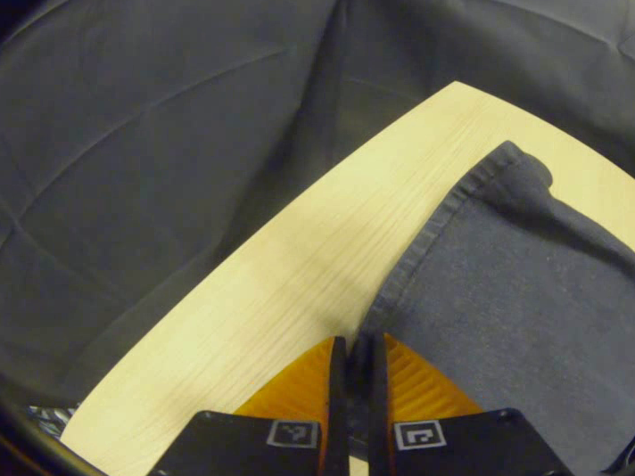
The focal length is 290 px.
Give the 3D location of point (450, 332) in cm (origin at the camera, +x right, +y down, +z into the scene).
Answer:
(7.9, 6.7, 15.2)

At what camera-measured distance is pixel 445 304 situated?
0.16 meters

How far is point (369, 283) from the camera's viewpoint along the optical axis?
0.18 m

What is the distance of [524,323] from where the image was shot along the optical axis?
0.15m

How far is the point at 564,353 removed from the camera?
127mm

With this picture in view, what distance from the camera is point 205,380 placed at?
15.6 cm

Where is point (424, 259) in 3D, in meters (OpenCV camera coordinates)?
(0.071, 0.017, 0.180)

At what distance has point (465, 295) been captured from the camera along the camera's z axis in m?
0.16

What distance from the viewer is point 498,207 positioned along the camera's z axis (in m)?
0.19

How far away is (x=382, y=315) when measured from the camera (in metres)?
0.16

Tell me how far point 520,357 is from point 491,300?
0.05 metres

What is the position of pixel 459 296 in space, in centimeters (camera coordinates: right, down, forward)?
(9.1, 4.4, 16.4)

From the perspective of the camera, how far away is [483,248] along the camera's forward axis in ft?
0.59
